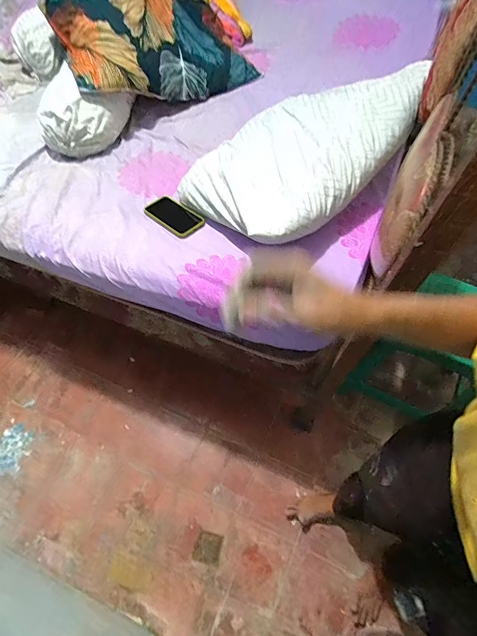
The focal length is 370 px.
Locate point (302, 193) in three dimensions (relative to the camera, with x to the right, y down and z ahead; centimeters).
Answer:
(13.2, -25.3, 75.0)

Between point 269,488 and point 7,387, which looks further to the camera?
point 7,387

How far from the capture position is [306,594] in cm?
103.2

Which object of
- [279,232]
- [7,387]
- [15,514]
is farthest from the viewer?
[7,387]

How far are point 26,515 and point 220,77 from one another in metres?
1.495

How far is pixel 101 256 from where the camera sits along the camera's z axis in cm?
85.3

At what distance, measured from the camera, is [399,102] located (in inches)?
32.36

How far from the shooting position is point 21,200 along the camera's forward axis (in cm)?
94.6

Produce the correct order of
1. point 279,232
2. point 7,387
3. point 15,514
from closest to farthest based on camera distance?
1. point 279,232
2. point 15,514
3. point 7,387

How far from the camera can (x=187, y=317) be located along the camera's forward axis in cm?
85.5

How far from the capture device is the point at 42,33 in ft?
3.772

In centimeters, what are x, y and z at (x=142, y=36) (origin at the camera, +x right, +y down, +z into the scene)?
(-27.5, -80.4, 105.1)

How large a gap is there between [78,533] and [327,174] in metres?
1.191

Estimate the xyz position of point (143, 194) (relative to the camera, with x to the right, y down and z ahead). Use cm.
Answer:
(-24.9, -32.5, 96.7)

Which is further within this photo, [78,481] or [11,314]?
[11,314]

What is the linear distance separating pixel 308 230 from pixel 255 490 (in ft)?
2.731

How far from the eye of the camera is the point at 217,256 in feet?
2.675

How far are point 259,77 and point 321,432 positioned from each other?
3.991ft

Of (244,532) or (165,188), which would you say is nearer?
(165,188)

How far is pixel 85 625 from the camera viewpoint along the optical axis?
2.769ft

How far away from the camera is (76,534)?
3.563 feet

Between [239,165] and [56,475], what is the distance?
1074mm

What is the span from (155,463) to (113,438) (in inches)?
6.63
